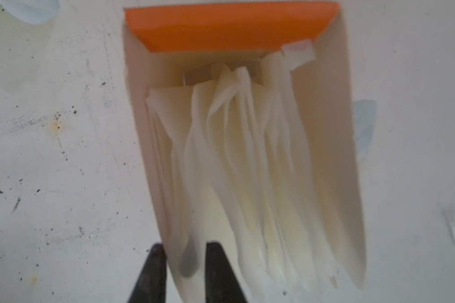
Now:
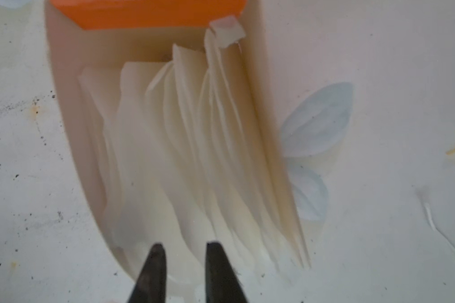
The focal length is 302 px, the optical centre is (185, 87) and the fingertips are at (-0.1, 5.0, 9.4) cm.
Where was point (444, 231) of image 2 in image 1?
out of view
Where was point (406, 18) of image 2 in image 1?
[429, 35]
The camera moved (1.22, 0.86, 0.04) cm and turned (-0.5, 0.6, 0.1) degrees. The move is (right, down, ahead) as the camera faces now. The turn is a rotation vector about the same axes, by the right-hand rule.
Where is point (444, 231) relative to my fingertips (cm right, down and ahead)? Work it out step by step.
In image 1: out of view, so can't triangulate
Estimated depth ~ 19.2 cm
Right of the camera ~ 16.5 cm
Down from the camera ~ 8.5 cm
Offset = (right, down, depth) - fingertips = (16.5, 8.5, 19.2) - (-0.1, 5.0, 9.4) = (16.6, 3.5, 9.8) cm
Would closing now pinch that exact spot? no
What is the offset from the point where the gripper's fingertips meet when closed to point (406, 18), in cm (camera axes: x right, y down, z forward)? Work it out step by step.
In image 1: (429, 35)
Lens distortion: small
Corrected for the turn = (429, 35) rotated by (0.5, -0.6, -0.1) degrees = (424, 32)
Parallax in x = 424 - 406 = 18 px
Pixels from centre = 424 - 185 = 239 px
Depth = (focal length * move right - pixels from centre * move ahead) / parallax = (302 * 1.22 - 239 * 0.04) / 18 = (368.44 - 9.56) / 18 = 358.88 / 18 = 19.9 cm
Right of the camera ~ 14.6 cm
Down from the camera ~ -4.3 cm
Offset = (right, down, depth) - fingertips = (14.6, -4.3, 19.9) - (-0.1, 5.0, 9.4) = (14.7, -9.3, 10.5) cm
Would closing now pinch that exact spot? no
